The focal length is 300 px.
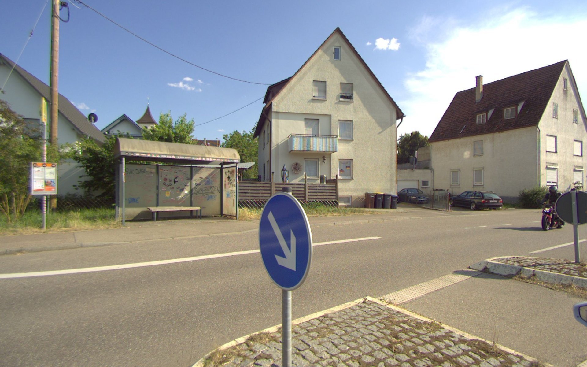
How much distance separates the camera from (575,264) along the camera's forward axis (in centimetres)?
499

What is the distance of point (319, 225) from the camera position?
421 inches

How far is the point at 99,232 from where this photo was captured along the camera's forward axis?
309 inches

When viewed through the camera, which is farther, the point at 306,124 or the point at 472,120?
the point at 472,120

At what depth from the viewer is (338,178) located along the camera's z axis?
842 inches

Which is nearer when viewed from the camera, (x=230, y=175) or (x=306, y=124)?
(x=230, y=175)

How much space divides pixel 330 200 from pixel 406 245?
963 cm

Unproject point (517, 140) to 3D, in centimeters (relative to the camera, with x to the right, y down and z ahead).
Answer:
(1931, -375, 2620)

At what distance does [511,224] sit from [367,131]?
11.7 m

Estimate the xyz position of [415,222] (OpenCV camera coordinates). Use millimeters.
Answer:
(4835, 1434, 12213)

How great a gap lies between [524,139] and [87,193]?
31.9 meters

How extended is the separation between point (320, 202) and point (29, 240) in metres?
12.4

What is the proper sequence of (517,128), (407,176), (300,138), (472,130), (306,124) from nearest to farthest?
1. (300,138)
2. (306,124)
3. (517,128)
4. (472,130)
5. (407,176)

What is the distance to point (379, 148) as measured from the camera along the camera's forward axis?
22033 millimetres

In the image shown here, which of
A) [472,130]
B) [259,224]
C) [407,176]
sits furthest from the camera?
[407,176]

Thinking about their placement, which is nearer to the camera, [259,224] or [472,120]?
[259,224]

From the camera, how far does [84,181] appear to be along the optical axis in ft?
44.4

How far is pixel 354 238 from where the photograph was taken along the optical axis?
823 centimetres

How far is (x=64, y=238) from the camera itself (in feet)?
22.8

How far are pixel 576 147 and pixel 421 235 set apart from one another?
1237 inches

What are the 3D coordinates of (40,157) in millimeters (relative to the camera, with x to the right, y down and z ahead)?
(-7841, -835, 9236)

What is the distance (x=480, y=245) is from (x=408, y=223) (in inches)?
167

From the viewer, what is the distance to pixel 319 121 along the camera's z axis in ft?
69.9
